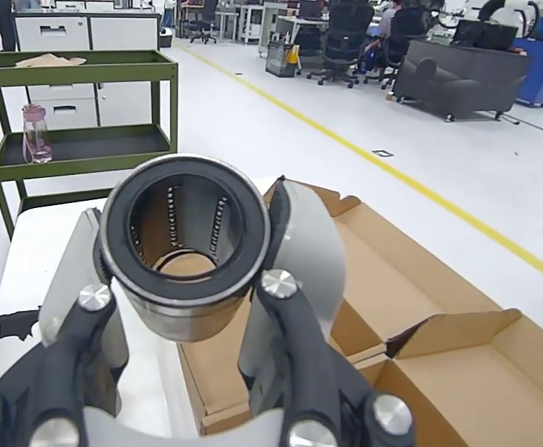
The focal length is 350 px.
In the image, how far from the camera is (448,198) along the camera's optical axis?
2152 millimetres

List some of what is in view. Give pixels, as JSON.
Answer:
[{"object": "linear bearing", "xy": [184, 309]}]

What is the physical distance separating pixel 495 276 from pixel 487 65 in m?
2.23

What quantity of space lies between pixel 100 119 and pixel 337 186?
4.747 ft

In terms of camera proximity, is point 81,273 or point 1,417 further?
point 81,273

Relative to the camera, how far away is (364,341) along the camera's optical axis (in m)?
0.43

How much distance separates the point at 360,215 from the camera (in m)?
0.72

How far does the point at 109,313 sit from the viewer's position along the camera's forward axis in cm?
8.1

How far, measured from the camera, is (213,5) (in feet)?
17.48

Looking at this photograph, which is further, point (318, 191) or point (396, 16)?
point (396, 16)

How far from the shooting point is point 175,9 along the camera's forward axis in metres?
5.22

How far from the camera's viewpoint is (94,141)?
1.31 meters

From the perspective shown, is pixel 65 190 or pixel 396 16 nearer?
pixel 65 190

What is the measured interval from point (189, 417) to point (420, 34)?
436.9 centimetres

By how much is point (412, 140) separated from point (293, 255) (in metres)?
3.03

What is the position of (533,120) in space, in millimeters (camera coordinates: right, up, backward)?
(2464, 981, -3592)

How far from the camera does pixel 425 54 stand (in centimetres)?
335.7

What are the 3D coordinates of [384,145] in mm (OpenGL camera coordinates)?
(827, 597, -2743)
